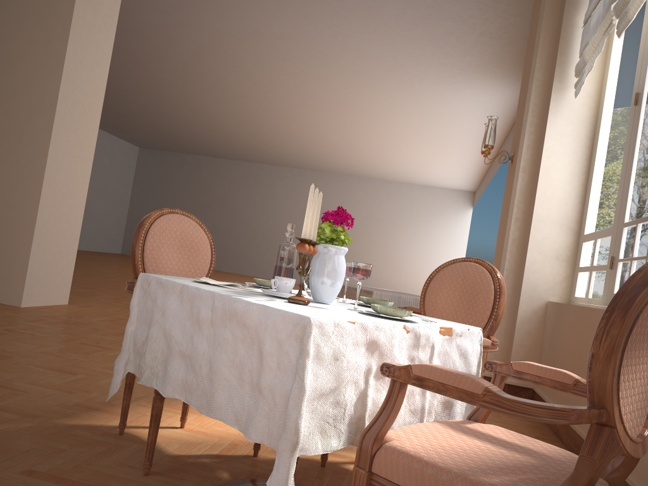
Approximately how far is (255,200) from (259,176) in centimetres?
87

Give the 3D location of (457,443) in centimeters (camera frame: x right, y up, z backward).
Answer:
(31, -45, -131)

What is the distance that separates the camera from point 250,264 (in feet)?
65.0

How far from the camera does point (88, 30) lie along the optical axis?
5.23m

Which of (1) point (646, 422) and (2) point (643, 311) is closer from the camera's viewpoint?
(2) point (643, 311)

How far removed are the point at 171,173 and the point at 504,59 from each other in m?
15.1

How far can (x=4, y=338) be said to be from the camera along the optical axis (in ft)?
11.8

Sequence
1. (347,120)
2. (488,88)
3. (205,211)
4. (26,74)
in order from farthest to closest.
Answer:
(205,211)
(347,120)
(488,88)
(26,74)

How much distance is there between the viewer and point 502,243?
461 cm

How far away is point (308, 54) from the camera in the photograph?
8.77 m

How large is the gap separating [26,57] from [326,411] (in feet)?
16.7

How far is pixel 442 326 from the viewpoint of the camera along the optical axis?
5.23 feet

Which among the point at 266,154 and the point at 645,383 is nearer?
the point at 645,383

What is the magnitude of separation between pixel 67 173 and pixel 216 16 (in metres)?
3.78

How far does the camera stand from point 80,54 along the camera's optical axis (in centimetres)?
517

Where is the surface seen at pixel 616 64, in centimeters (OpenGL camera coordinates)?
(207, 131, -397)

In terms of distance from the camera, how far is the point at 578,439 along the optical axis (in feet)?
9.76

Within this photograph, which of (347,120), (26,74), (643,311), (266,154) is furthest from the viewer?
(266,154)

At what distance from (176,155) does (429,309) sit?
63.6 ft

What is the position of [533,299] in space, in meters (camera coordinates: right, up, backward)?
(1.57, -0.37, -4.22)

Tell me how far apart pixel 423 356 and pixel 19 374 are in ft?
7.42

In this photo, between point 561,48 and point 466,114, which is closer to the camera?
point 561,48

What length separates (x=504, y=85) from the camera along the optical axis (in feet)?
28.5
